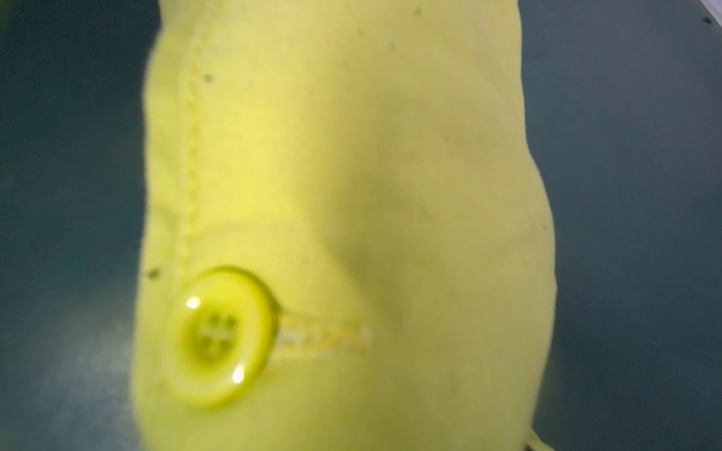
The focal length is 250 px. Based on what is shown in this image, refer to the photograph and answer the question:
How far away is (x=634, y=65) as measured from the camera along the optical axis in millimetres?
213

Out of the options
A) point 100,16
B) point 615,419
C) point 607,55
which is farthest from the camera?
point 607,55

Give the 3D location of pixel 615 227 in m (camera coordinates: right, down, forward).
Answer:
(0.178, 0.003, 0.179)

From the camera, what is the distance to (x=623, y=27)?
0.22 metres

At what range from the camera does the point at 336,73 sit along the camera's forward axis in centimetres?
5.2

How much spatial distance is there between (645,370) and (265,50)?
10.43 inches

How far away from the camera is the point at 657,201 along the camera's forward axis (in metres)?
0.19

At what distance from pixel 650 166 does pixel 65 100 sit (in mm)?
374

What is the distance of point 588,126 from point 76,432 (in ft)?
1.09

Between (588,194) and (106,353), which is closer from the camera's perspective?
(106,353)

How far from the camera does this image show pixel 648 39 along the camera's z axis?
0.22 meters

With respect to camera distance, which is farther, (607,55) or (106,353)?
(607,55)

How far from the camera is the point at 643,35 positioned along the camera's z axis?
22.2 centimetres

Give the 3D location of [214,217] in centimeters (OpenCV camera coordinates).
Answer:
(-3.0, -0.1, 5.1)

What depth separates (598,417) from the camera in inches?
6.01

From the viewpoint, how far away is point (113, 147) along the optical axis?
4.72 inches

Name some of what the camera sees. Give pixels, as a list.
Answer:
- blurred cloth (371, 176)
